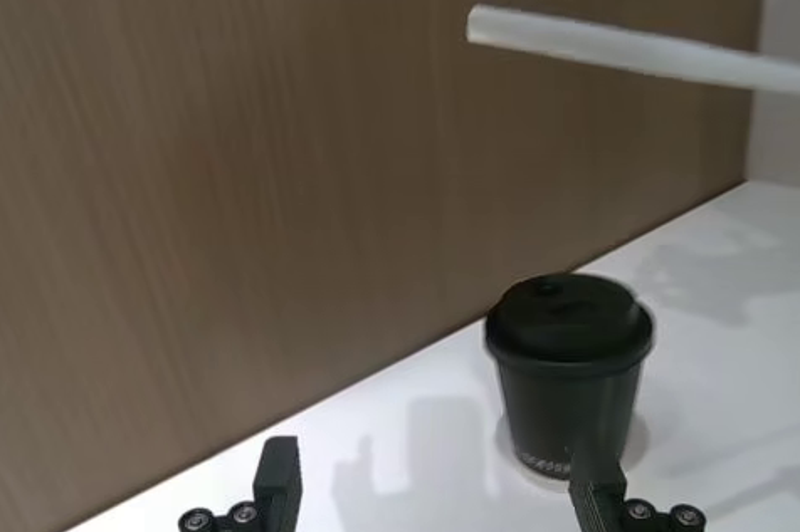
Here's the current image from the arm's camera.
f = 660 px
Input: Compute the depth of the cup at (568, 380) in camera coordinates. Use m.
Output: The depth is 0.314 metres.
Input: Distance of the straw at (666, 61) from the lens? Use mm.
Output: Its depth is about 171 millimetres.
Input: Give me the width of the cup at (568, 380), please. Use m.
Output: Somewhere near 0.078 metres.
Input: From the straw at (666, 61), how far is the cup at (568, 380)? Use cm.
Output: Roughly 17.2 centimetres in a straight line.
